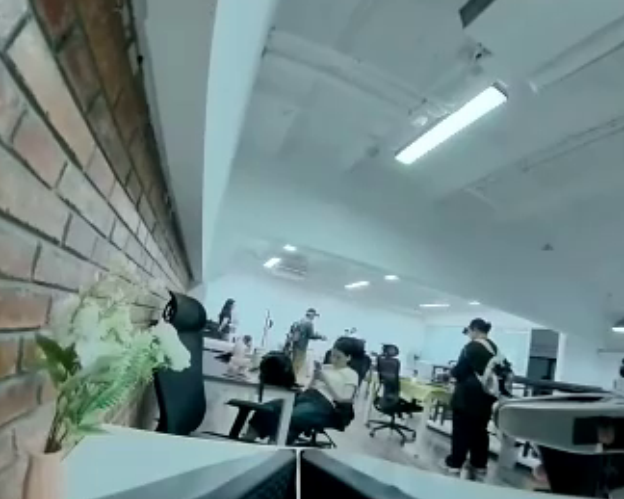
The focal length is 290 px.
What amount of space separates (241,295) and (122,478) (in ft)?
12.031

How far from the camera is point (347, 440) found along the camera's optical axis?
2616 millimetres

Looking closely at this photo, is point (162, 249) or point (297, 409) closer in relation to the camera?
point (162, 249)

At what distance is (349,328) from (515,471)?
8.965 feet

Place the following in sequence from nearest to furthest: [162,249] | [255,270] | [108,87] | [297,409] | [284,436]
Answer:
[108,87]
[162,249]
[284,436]
[297,409]
[255,270]

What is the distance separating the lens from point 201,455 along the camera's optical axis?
0.504 metres

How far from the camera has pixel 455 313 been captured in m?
4.310

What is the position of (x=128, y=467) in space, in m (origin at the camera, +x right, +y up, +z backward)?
(-0.337, -0.386, -0.373)

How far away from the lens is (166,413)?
2.948 ft

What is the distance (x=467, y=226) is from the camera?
3850 mm

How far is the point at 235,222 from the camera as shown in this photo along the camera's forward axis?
3048mm

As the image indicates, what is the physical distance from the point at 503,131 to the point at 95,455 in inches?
124.44

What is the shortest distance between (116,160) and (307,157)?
116.10 inches

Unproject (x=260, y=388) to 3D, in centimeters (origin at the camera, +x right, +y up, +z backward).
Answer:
(-27.1, -73.9, -141.4)

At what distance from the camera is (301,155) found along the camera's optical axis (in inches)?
127.69

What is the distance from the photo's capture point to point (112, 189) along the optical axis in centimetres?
48.1

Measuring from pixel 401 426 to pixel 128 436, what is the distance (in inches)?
131.42

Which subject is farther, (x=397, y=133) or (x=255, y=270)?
(x=255, y=270)

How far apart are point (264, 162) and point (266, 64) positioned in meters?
1.253

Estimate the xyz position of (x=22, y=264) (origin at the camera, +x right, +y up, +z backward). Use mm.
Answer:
(-324, -2, -241)

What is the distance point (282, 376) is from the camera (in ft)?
4.932

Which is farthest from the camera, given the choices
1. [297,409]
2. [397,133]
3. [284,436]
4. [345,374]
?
[397,133]

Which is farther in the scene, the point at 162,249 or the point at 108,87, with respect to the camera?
the point at 162,249
